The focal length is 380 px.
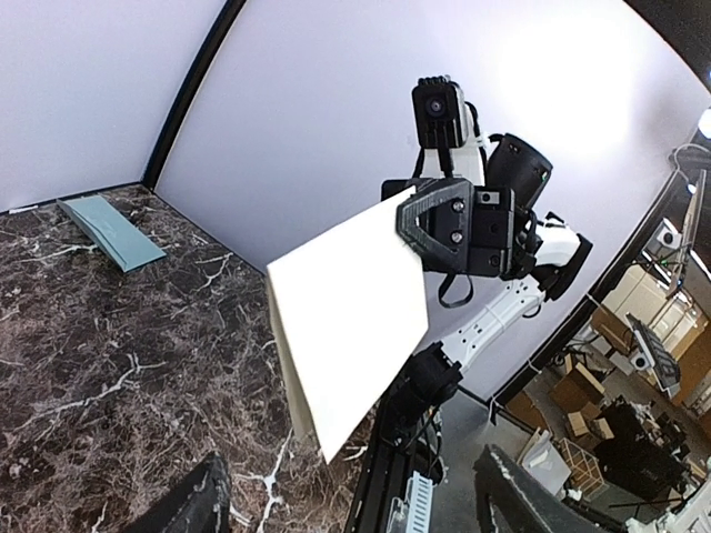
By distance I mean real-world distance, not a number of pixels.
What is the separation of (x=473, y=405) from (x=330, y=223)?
0.526 m

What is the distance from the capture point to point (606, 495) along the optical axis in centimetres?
224.0

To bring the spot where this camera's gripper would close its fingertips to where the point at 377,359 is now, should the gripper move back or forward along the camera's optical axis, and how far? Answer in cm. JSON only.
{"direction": "forward", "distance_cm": 9.5}

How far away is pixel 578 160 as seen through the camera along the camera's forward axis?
0.643 m

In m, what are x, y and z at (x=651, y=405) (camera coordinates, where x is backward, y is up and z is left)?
(-3.212, -1.586, -3.514)

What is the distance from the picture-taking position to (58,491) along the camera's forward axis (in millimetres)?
246

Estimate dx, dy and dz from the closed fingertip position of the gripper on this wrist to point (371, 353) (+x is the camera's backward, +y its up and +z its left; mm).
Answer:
(-90, 12, -10)

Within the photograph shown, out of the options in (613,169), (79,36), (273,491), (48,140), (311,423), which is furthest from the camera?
(613,169)

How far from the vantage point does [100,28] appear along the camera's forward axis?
1.492ft

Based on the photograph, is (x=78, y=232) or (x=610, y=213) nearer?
(x=78, y=232)

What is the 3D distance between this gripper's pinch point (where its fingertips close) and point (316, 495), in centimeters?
40.5

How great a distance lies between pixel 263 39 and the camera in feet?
2.351

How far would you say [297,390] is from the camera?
0.140m

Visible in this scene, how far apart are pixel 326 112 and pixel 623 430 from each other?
11.870 feet

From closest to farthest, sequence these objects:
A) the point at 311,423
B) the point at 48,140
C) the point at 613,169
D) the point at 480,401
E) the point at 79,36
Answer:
1. the point at 311,423
2. the point at 79,36
3. the point at 48,140
4. the point at 613,169
5. the point at 480,401

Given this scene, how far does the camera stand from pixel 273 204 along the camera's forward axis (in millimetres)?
818

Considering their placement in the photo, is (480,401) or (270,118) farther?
(480,401)

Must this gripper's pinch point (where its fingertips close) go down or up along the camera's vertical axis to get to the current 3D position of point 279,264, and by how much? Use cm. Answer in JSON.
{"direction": "up", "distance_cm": 5.5}

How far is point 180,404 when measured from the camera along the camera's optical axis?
425 mm

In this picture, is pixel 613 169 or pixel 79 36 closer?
pixel 79 36

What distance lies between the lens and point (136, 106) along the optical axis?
2.191ft

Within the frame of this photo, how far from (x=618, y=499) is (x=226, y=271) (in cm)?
357.8

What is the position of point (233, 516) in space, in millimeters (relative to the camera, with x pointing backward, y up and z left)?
(-341, -269, 122)

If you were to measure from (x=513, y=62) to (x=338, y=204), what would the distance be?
0.465 meters

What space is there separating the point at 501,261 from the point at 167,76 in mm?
786

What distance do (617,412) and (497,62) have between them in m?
3.607

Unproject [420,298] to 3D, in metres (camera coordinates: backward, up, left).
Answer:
(-0.237, -0.019, -0.047)
